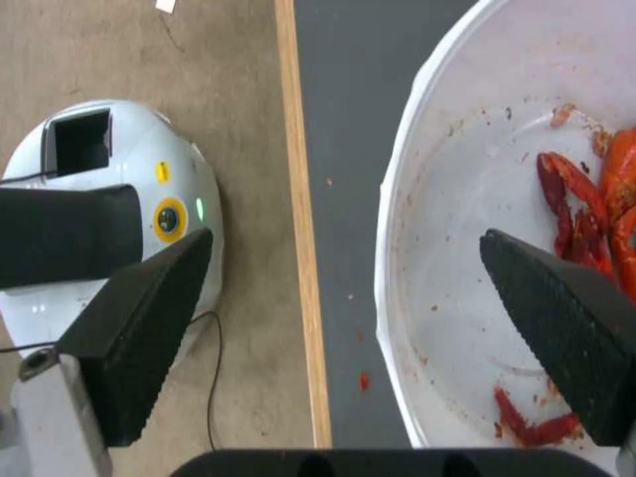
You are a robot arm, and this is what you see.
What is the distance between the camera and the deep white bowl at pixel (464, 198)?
239mm
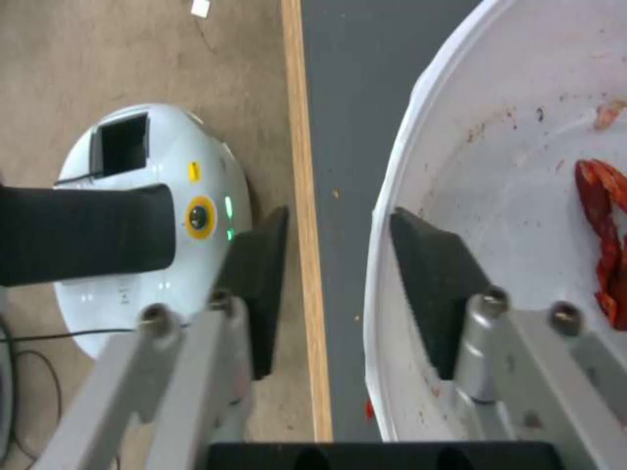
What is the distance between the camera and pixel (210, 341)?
72mm
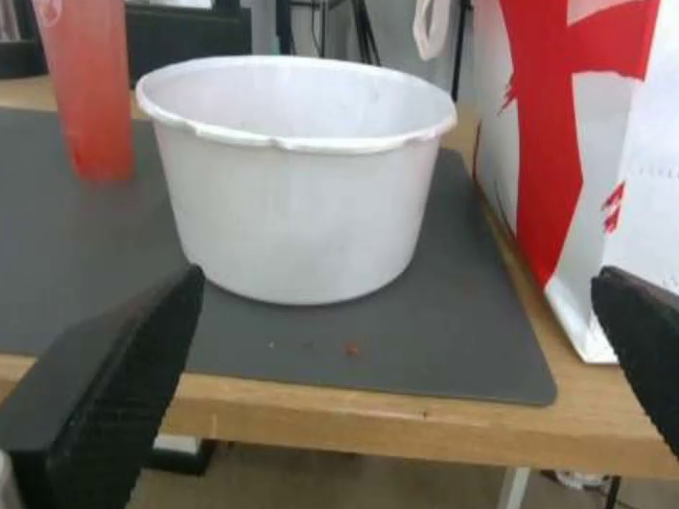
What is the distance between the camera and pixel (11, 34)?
758mm
